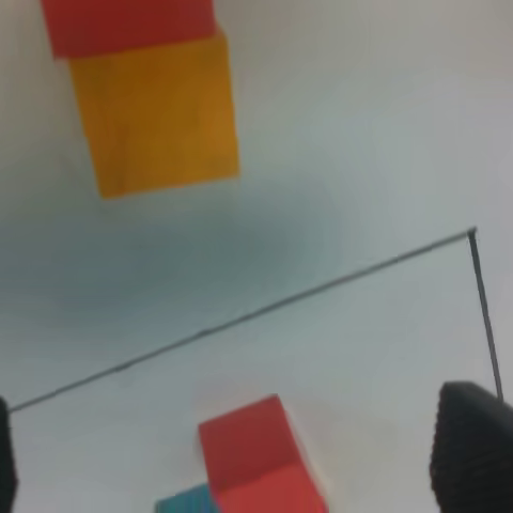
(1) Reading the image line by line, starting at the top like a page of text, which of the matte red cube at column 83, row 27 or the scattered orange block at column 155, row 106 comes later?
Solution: the scattered orange block
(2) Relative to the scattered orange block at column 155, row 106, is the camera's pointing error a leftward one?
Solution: no
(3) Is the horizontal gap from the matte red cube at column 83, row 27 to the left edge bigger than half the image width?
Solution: no
